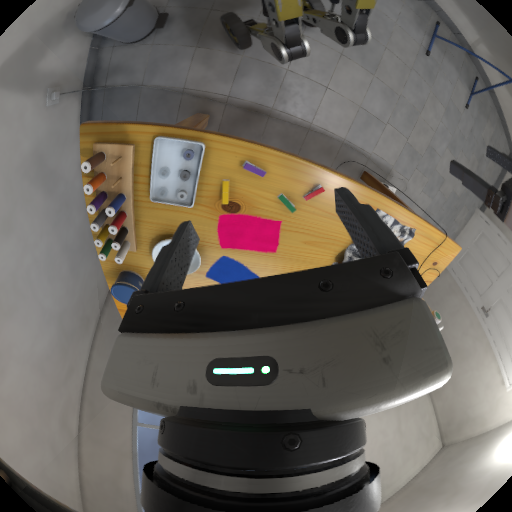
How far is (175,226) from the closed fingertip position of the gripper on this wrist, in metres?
0.323

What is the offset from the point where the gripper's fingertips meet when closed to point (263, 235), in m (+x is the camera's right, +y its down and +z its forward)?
(0.012, -0.015, 0.311)

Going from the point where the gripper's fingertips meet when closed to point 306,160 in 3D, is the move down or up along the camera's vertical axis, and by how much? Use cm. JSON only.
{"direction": "up", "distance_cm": 14.8}

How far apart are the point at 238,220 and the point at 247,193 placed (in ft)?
0.215

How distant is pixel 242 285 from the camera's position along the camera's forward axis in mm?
68

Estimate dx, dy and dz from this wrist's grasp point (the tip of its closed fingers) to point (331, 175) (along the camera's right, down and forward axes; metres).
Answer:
(0.147, -0.131, 0.219)

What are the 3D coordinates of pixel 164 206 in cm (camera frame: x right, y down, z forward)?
(-18.7, -10.1, 37.8)

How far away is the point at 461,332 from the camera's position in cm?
148.8

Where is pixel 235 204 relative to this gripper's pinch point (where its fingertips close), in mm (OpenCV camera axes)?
(-46, -72, 248)

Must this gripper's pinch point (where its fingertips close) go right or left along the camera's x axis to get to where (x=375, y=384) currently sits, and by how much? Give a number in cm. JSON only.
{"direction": "right", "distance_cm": 2.2}

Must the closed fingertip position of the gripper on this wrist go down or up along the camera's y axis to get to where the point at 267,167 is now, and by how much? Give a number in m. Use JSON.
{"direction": "up", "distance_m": 0.131}

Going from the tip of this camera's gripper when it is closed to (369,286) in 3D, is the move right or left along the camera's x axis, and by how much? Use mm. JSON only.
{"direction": "right", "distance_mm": 29}

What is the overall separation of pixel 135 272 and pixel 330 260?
1.805 feet

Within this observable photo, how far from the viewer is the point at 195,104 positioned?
788 millimetres

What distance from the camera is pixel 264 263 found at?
20.77 inches

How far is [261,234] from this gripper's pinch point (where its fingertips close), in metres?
0.309

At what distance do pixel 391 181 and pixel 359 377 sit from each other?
1609 millimetres

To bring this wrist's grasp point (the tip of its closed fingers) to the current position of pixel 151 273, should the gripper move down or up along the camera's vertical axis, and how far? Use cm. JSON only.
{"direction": "down", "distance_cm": 4.2}

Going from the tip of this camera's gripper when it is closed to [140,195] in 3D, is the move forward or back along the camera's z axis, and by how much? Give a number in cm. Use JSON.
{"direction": "forward", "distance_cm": 20.2}

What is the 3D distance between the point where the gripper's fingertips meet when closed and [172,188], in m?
0.277
